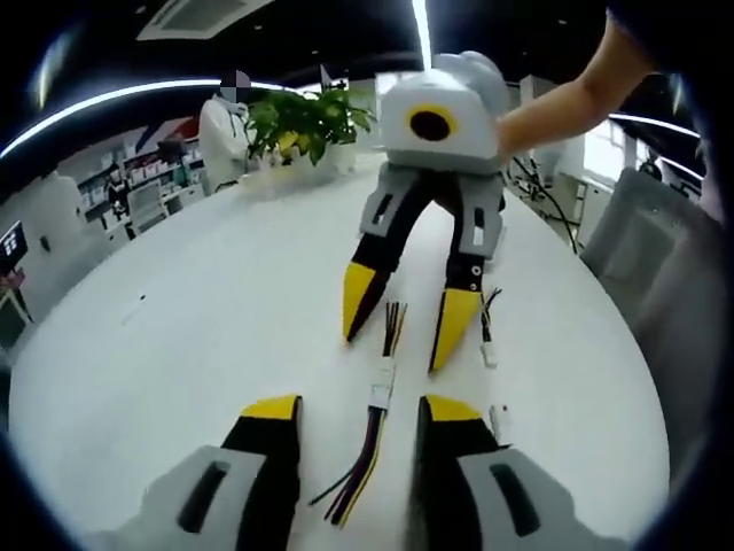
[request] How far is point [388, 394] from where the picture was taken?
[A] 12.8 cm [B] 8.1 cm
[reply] A
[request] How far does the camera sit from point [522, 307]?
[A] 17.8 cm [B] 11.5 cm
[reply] A
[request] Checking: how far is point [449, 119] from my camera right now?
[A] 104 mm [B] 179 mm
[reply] A
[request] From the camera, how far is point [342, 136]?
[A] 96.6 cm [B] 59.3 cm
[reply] B
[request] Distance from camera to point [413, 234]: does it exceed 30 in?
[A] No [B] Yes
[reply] A
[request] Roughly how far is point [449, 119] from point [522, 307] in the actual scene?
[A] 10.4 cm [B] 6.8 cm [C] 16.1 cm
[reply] C
